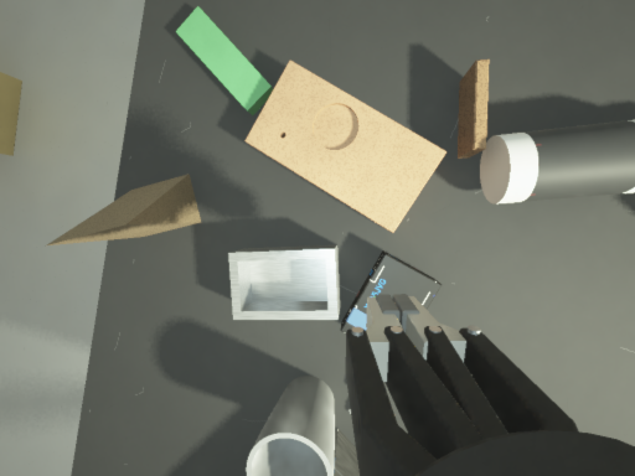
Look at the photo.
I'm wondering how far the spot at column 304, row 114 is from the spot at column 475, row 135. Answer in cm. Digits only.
11.4

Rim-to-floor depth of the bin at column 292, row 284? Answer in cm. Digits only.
2.5

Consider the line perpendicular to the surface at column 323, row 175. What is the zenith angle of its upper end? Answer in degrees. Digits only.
0

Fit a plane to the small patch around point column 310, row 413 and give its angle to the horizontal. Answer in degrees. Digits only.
86

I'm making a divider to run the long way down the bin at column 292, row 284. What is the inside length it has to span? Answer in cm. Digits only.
6.5

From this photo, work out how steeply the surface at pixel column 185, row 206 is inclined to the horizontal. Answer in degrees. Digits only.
90

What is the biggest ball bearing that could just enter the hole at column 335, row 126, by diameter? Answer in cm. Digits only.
3.2

